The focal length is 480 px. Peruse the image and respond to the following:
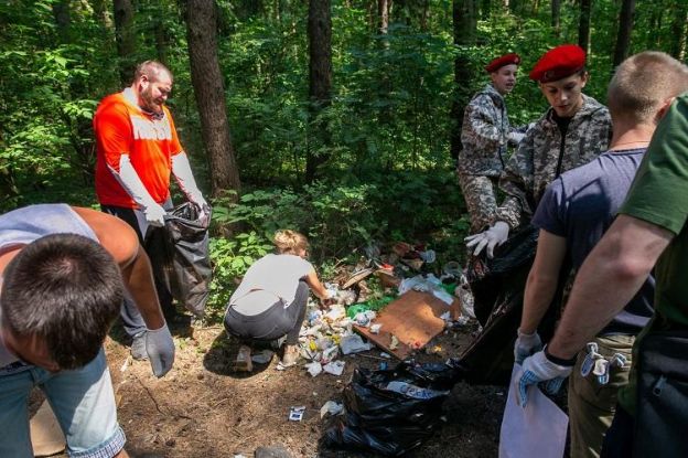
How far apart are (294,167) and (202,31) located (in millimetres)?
2701

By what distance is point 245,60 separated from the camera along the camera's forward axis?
731 cm

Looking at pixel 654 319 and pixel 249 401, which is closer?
pixel 654 319

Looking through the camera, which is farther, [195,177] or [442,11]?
[442,11]

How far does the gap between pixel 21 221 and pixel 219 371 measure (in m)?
2.42

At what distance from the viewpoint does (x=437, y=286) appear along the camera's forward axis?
4.68 m

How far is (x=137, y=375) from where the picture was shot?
3.79 meters

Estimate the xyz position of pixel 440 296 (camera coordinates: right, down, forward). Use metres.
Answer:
(0.91, 0.64, 4.51)

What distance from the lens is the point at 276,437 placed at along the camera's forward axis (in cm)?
313

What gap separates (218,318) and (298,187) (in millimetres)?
2683

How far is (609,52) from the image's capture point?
1166 centimetres

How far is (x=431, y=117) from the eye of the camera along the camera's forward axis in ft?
19.3

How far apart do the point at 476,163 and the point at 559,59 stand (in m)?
1.58

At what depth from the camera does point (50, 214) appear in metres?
1.81

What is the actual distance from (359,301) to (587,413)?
9.39ft

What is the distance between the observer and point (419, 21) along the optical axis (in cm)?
776

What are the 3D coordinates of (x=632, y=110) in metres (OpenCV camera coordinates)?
(1.00, -0.41, 1.65)

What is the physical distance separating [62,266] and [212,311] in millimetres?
3239

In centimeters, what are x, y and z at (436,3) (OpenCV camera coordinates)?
(183, -446, 945)

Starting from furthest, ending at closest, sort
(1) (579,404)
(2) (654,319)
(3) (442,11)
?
(3) (442,11), (1) (579,404), (2) (654,319)

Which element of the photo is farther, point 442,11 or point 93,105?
point 442,11

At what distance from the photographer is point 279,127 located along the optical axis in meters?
6.04

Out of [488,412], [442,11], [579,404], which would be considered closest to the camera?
[579,404]
